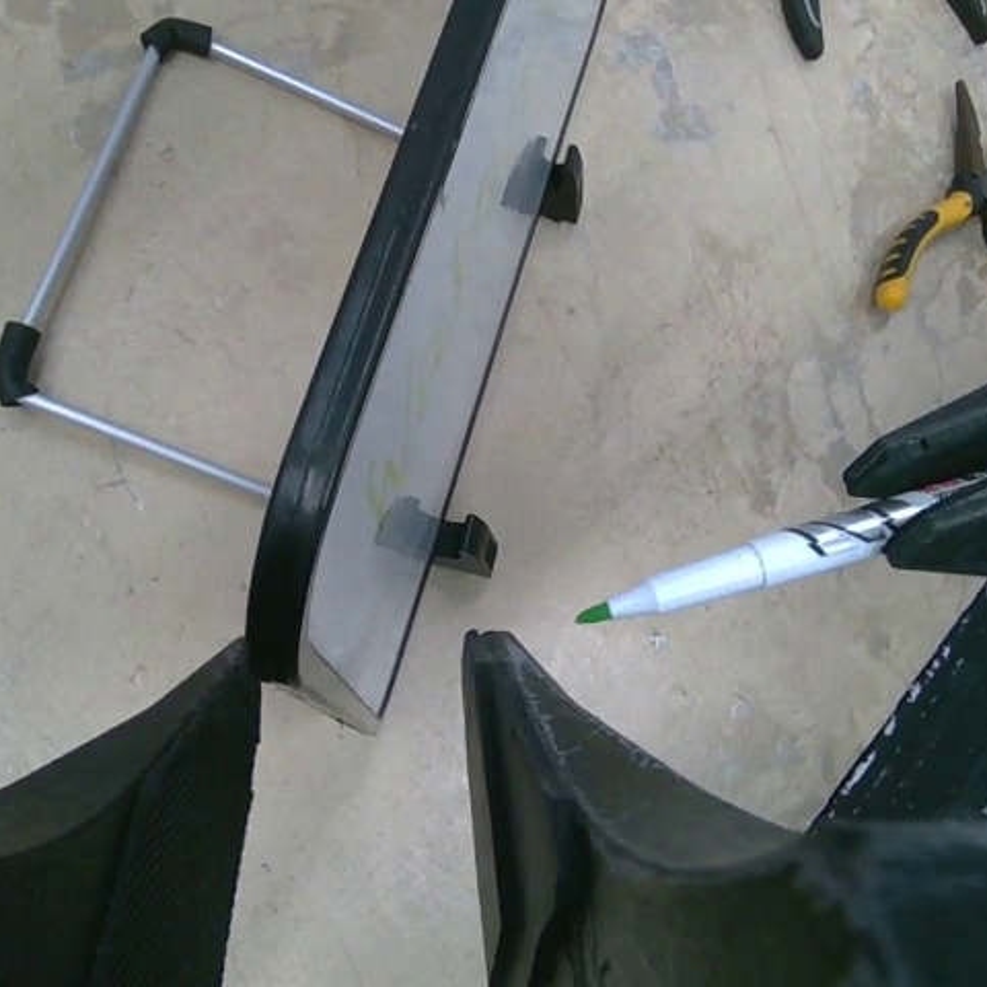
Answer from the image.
Depth-wise, along the approach, the marker lies in front of the fingers by 2.1 cm.
With respect to the gripper tips, the lateral displacement of the marker is 7.9 cm right.
